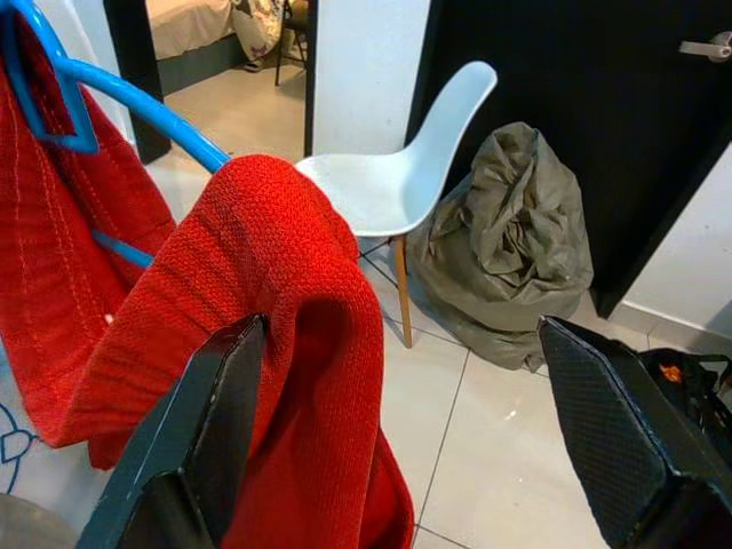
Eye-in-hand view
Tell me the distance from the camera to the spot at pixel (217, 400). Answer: about 3.1 in
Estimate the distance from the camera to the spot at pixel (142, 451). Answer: about 2.7 in
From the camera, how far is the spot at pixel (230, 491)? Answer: about 3.2 in
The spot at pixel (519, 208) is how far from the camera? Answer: about 44.4 in
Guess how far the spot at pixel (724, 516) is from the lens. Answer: about 2.5 in
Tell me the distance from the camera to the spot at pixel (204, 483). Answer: about 2.8 in
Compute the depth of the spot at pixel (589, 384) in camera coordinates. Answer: about 3.5 in
